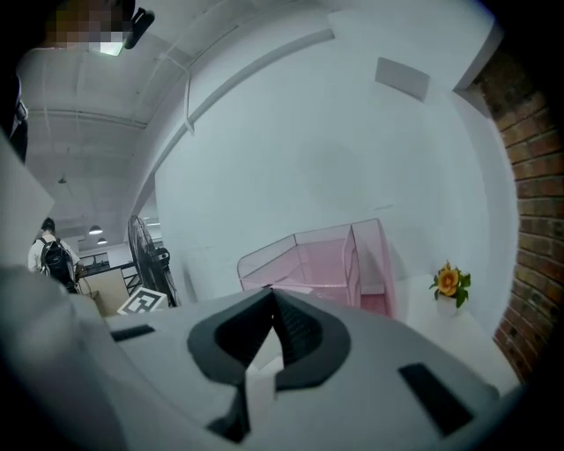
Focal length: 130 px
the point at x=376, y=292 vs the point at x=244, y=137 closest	point at x=376, y=292
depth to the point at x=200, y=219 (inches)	34.2
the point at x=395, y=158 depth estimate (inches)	14.7
